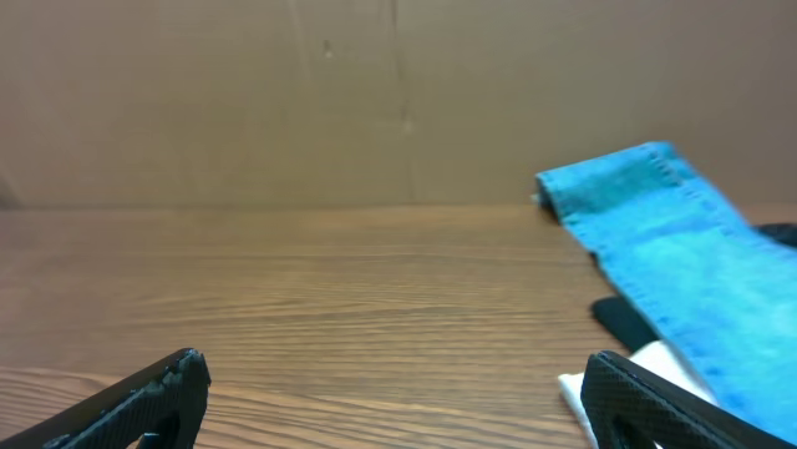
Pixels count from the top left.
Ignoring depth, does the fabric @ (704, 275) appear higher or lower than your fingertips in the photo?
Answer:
Higher.
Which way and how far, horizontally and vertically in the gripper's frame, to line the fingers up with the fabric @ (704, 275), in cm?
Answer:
Right 27.6 cm, down 12.1 cm.
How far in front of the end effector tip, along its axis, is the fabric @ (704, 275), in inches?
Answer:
9.4 in.
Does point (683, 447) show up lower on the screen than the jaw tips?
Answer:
Yes.
